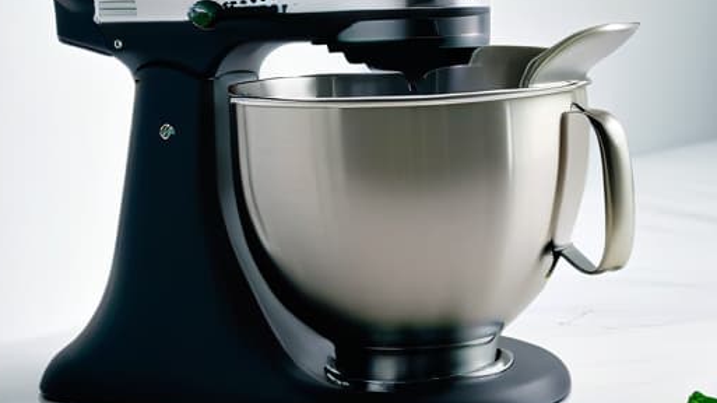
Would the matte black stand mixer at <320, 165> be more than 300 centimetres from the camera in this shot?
No
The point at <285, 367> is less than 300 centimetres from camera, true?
Yes
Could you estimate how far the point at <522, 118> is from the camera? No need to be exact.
136 centimetres
